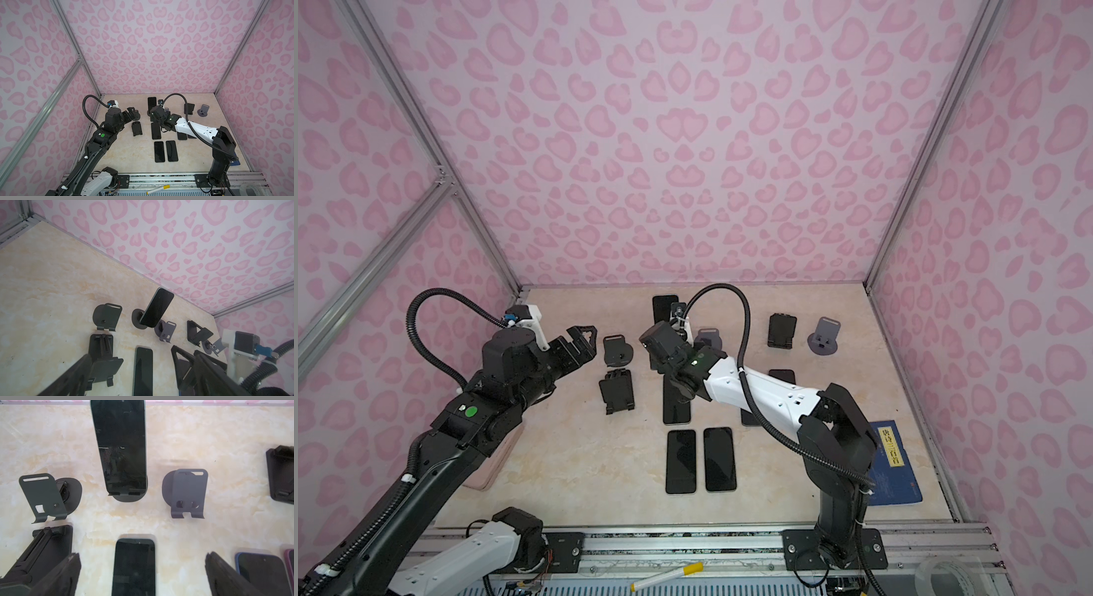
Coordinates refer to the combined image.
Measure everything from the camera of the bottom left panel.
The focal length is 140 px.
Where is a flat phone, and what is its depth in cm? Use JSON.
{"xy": [133, 570], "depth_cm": 23.4}
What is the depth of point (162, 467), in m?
0.318
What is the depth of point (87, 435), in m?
0.371
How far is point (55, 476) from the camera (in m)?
0.326
